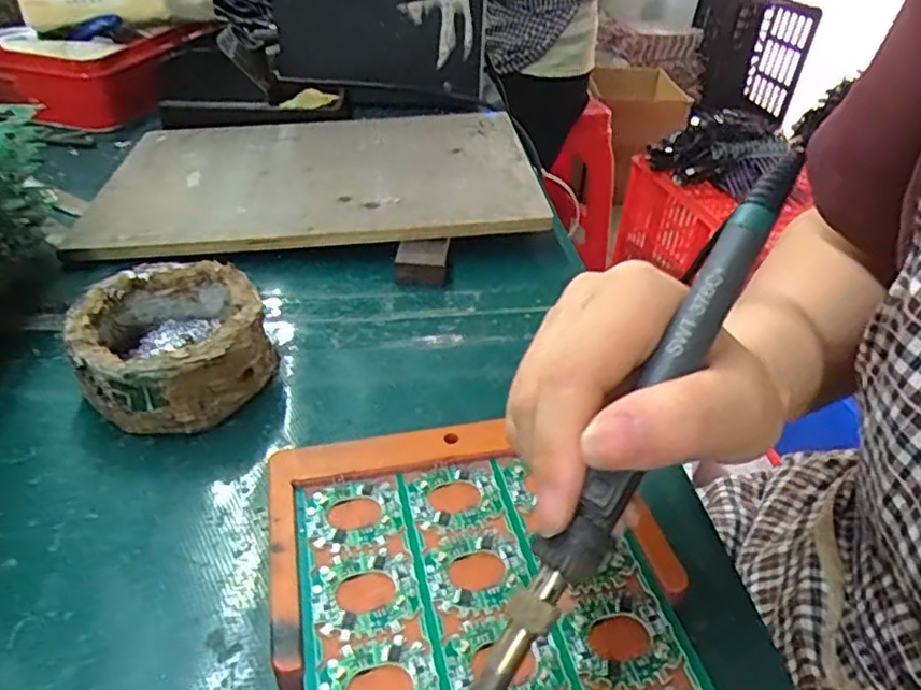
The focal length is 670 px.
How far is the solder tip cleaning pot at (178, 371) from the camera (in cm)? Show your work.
Opposite edges: (65, 347), (275, 347)
Real size ~ 9.9 cm
Size in pixels = 275 - 65 = 210 px
Distance from the camera = focal length * real size / size in pixels = 670 * 9.9 / 210 = 31.6 cm
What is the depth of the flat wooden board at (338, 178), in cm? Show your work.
Opposite edges: (62, 239), (552, 208)
Real size ~ 36.4 cm
Size in pixels = sqrt((552 - 62)**2 + (239 - 208)**2) = 491 px
Distance from the camera = focal length * real size / size in pixels = 670 * 36.4 / 491 = 49.7 cm
